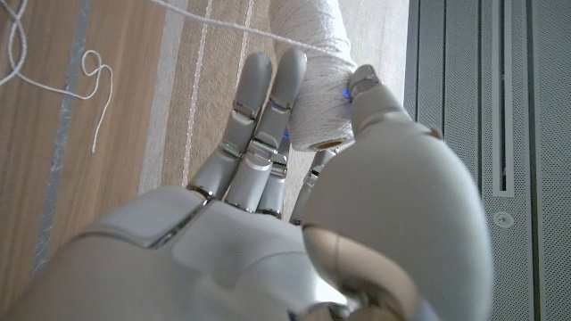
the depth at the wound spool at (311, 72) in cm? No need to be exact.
Around 11 cm.
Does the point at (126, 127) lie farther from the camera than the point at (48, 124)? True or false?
true
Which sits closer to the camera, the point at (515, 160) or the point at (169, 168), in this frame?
The point at (169, 168) is nearer the lens.
